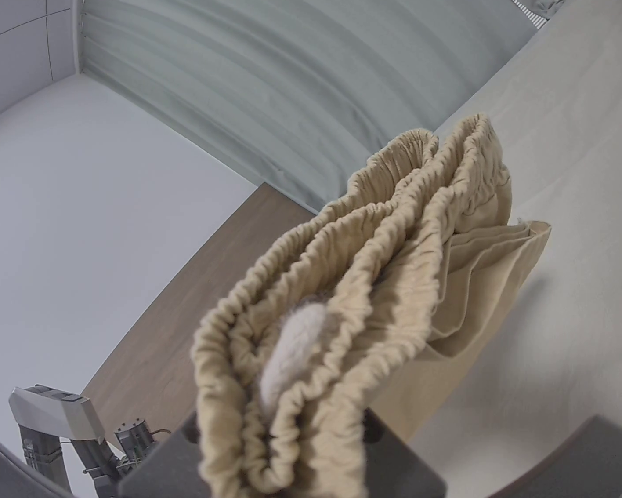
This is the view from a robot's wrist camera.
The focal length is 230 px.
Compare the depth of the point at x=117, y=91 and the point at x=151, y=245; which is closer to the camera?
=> the point at x=151, y=245
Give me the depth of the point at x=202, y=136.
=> about 121.4 cm
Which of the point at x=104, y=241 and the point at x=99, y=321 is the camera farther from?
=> the point at x=104, y=241
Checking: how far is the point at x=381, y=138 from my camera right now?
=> about 98.8 cm
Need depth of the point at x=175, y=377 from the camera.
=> about 70.8 cm
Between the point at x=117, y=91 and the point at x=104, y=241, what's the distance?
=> about 130.0 cm
